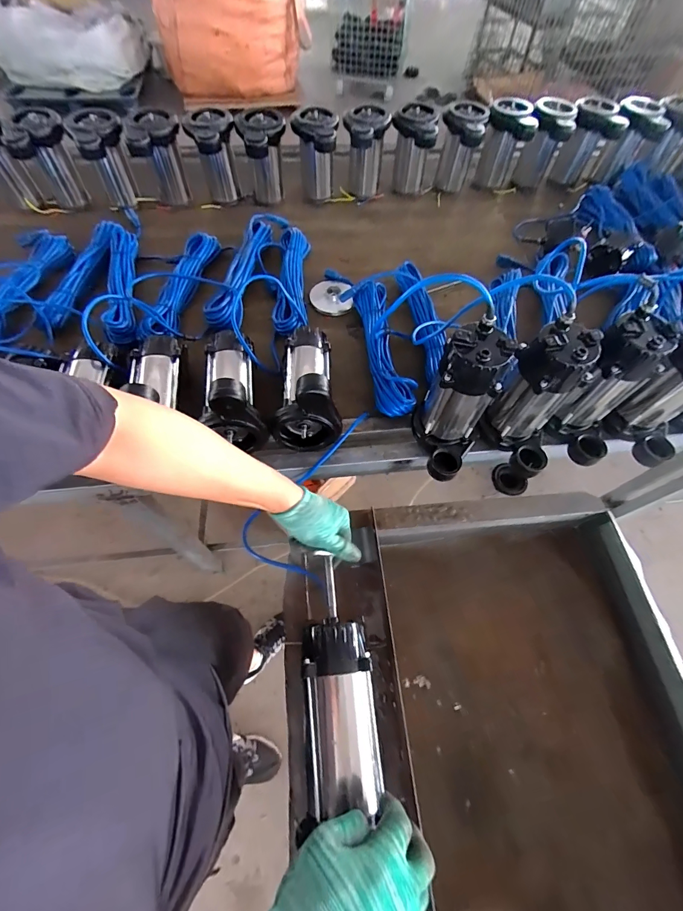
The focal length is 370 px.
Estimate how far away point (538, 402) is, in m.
0.541
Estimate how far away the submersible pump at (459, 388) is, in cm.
61.0
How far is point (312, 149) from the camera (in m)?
0.944
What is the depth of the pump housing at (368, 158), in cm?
102.0
